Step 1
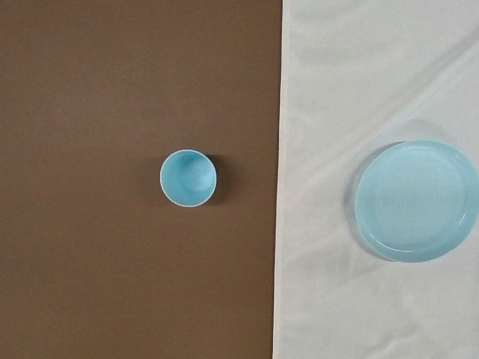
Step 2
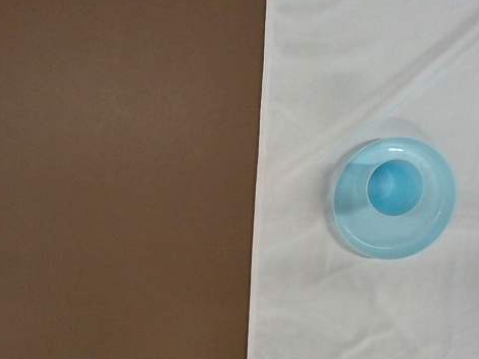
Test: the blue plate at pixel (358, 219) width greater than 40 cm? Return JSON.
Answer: {"value": false}
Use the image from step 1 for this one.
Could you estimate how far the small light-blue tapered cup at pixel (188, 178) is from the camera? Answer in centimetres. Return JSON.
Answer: {"value_cm": 60.5}
